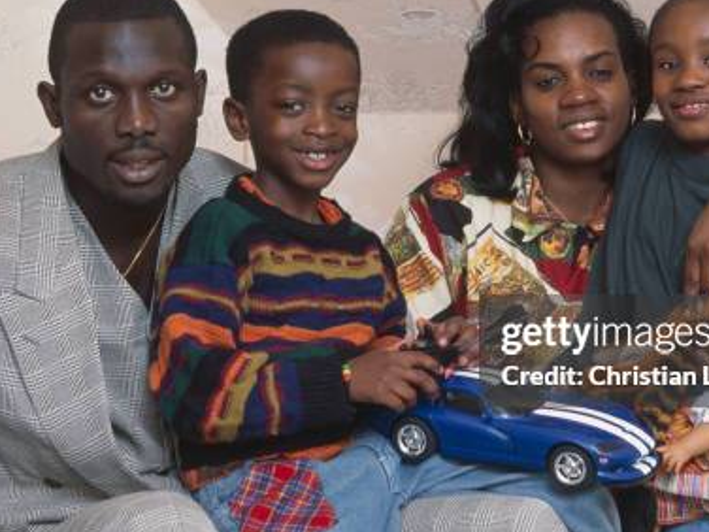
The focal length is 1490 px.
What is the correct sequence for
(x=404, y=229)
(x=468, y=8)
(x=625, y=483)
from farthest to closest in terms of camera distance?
(x=468, y=8) → (x=404, y=229) → (x=625, y=483)

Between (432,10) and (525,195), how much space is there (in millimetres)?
805

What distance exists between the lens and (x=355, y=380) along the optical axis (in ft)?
4.40

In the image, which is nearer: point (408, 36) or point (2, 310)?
point (2, 310)

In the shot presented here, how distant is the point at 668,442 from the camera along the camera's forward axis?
4.66 ft

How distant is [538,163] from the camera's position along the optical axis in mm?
1691

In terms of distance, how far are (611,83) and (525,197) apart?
6.3 inches

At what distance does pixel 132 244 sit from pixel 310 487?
0.32 m

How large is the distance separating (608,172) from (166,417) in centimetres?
60

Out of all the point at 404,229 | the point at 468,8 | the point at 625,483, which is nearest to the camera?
the point at 625,483

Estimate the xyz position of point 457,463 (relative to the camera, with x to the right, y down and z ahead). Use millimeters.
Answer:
(99, 189, 1432)

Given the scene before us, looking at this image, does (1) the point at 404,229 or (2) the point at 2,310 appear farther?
(1) the point at 404,229

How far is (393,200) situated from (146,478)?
1326 mm

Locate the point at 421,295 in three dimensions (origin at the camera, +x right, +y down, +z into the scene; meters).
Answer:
(0.07, 0.03, 1.64)

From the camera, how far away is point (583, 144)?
161 cm

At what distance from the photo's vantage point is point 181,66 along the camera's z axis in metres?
1.44

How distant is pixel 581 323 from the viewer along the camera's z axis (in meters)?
1.45

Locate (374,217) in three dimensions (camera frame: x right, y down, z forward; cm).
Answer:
(4, -9, 272)

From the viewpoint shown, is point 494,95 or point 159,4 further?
point 494,95

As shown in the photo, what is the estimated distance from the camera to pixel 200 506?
1.38 meters

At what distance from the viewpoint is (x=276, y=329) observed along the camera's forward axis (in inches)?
55.6

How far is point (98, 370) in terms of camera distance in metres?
1.41

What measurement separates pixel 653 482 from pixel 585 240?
31 cm
